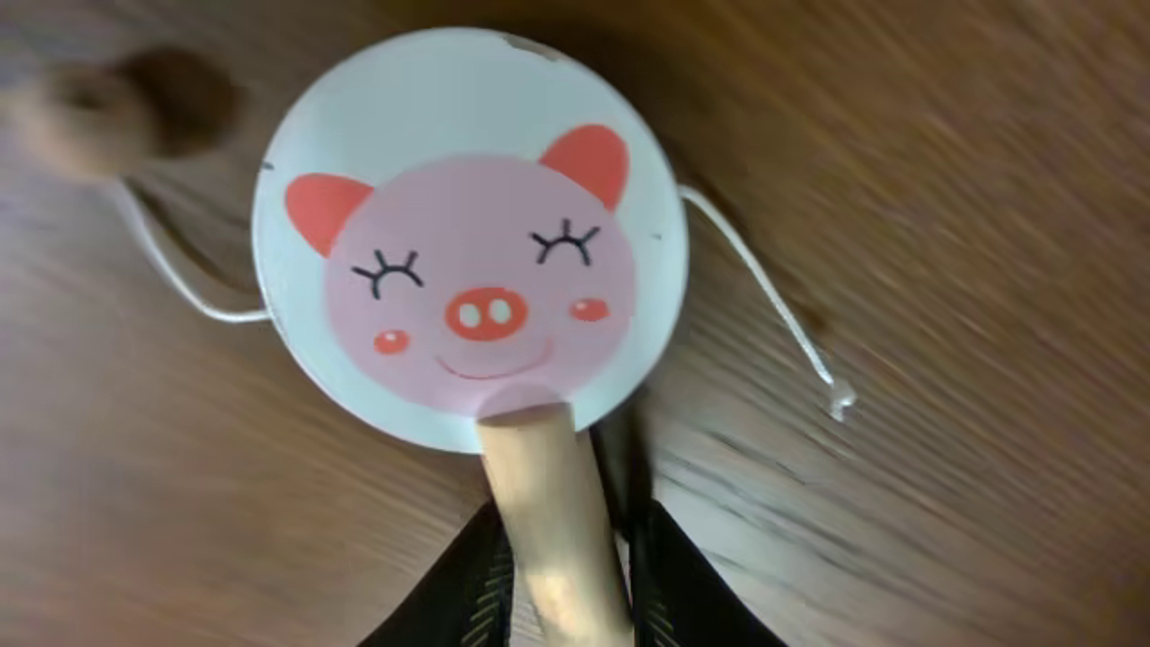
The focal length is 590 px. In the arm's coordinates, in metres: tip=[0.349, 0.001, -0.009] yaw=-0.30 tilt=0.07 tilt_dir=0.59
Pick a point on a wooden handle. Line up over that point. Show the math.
Wooden handle: pixel (541, 469)
Spot straight below the gripper: (572, 532)
Gap right in the image ≈ -0.005 m
Gap up in the image ≈ 0.022 m
Image right, in the arm's axes = (cos(yaw), sin(yaw)) = (cos(-0.30), sin(-0.30)) = (0.955, -0.296)
Image up, in the arm's axes = (-sin(yaw), cos(yaw)) = (0.296, 0.955)
Move = gap right × image right + gap up × image up = -0.005 × (0.955, -0.296) + 0.022 × (0.296, 0.955) = (0.002, 0.022) m
New position = tip + move = (0.349, 0.001) + (0.002, 0.022) = (0.351, 0.023) m
Distance to move = √(0.002² + 0.022²) = 0.022 m
Already lined up (within 0.02 m)? 0.022 ≥ 0.02, so no
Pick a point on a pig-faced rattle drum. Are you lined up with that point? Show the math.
Pig-faced rattle drum: pixel (469, 223)
Spot straight below the gripper: (572, 532)
Gap right in the image ≈ -0.011 m
Gap up in the image ≈ 0.054 m
Image right, in the arm's axes = (cos(yaw), sin(yaw)) = (cos(-0.30), sin(-0.30)) = (0.955, -0.296)
Image up, in the arm's axes = (-sin(yaw), cos(yaw)) = (0.296, 0.955)
Move = gap right × image right + gap up × image up = -0.011 × (0.955, -0.296) + 0.054 × (0.296, 0.955) = (0.005, 0.055) m
New position = tip + move = (0.349, 0.001) + (0.005, 0.055) = (0.354, 0.056) m
Distance to move = √(0.005² + 0.055²) = 0.055 m
Lined up (within 0.02 m)? 0.055 ≥ 0.02, so no
